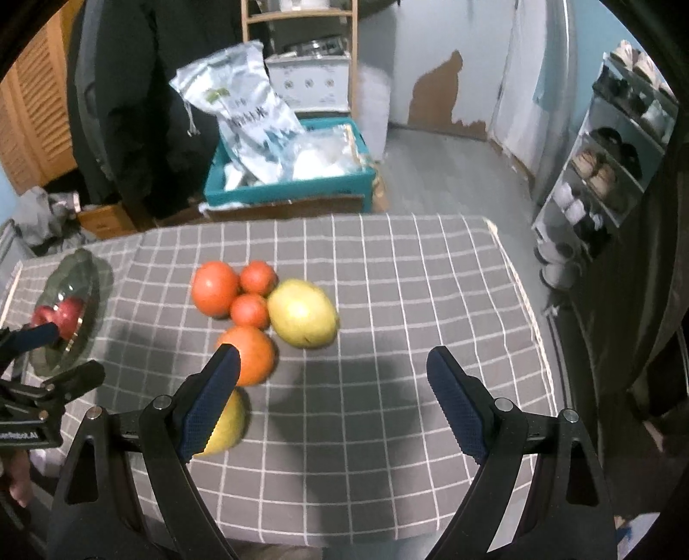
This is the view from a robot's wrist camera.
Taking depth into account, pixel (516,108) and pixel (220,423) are 186.9cm apart.
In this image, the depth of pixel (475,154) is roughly 128.5cm.
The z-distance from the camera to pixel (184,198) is 80.0cm.
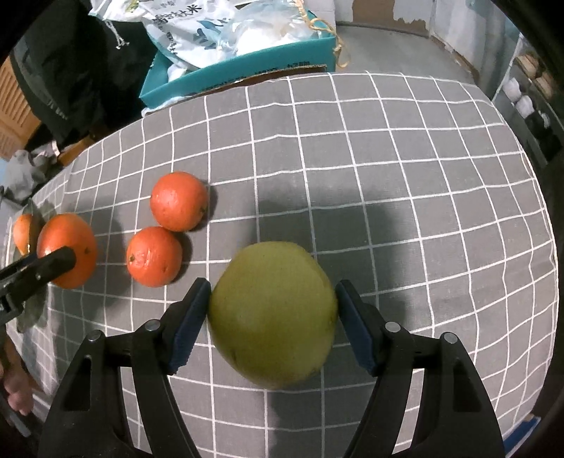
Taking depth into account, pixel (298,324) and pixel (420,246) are 11.0cm apart.
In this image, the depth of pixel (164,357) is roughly 6.1cm.
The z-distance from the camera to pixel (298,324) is 8.4cm.
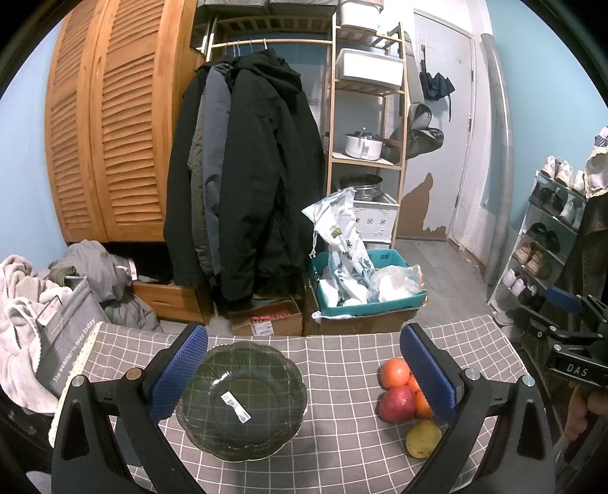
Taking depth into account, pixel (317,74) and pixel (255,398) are 121.7cm apart.
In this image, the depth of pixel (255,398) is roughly 38.2cm.
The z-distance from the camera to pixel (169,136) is 54.8cm.
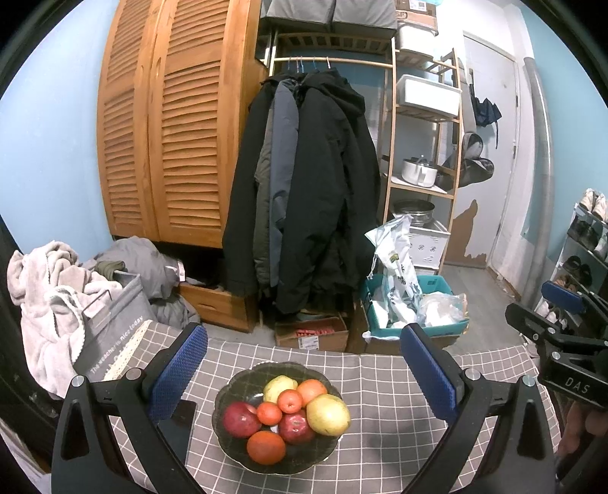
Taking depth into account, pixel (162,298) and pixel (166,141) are 58.7cm apart.
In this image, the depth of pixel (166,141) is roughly 65.3cm.
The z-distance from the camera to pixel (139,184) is 73.4cm.
